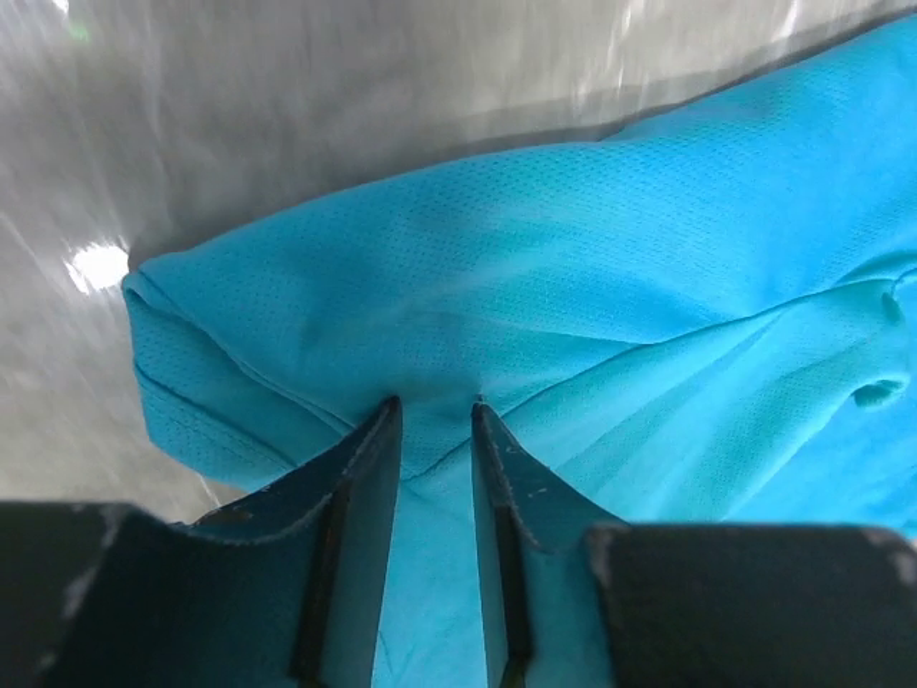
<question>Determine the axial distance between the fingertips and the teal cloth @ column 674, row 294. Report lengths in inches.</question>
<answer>1.1 in</answer>
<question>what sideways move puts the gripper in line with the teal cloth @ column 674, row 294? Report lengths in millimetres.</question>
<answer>right by 65 mm</answer>
